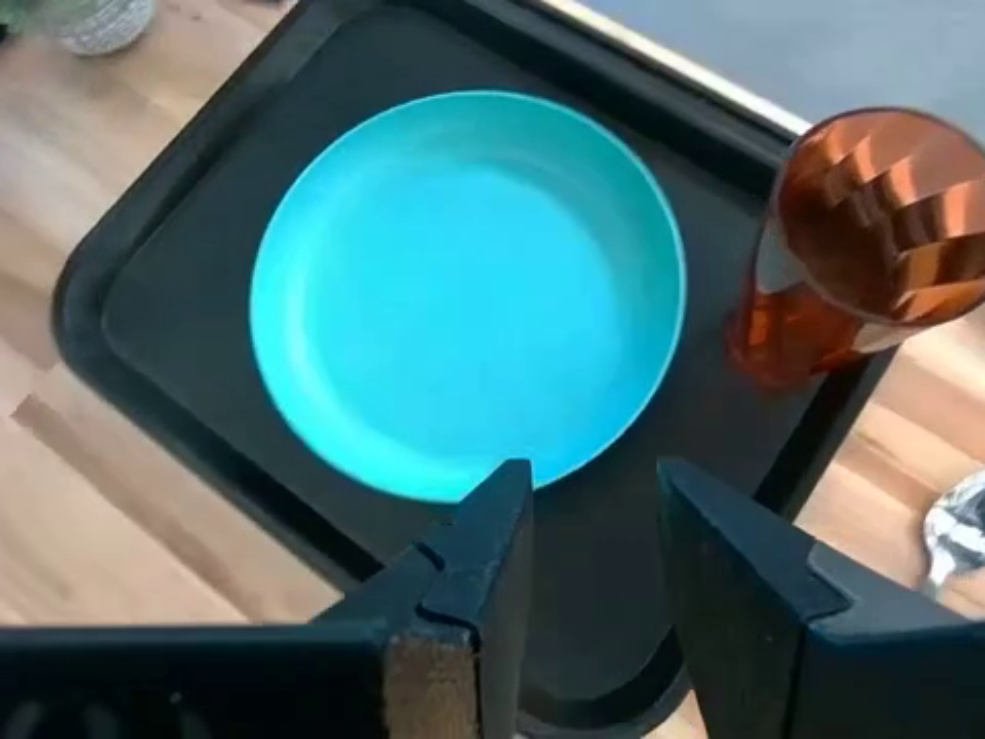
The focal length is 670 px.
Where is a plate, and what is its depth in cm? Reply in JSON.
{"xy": [468, 276], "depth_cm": 41.7}
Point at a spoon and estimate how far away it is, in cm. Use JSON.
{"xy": [979, 512], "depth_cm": 35.7}
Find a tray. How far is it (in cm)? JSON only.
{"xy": [358, 54], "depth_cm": 47.2}
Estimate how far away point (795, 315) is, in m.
0.273
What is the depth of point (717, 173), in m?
0.429
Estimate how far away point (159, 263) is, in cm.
44.1
